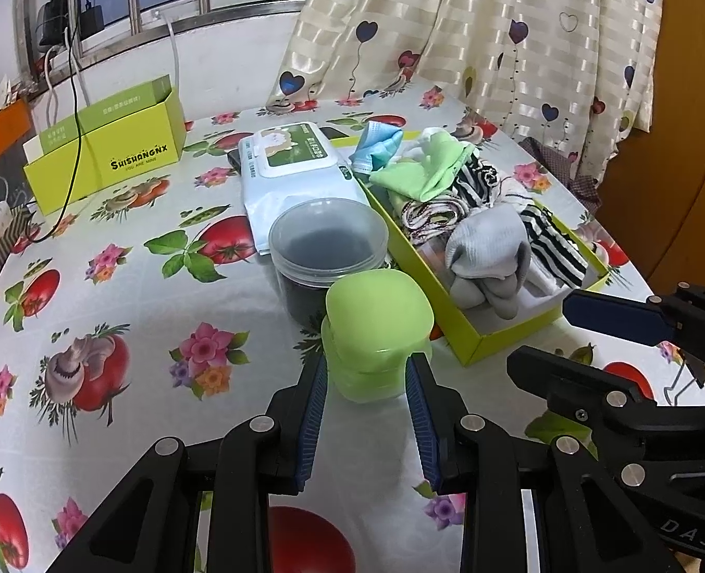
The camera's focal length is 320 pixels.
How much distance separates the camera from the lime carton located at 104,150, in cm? 32.6cm
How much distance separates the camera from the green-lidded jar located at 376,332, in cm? 13.7cm
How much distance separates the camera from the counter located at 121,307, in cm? 21.6cm
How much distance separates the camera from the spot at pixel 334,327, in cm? 13.9cm
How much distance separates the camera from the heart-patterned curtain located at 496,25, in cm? 42.0cm
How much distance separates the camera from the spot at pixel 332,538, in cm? 12.3cm
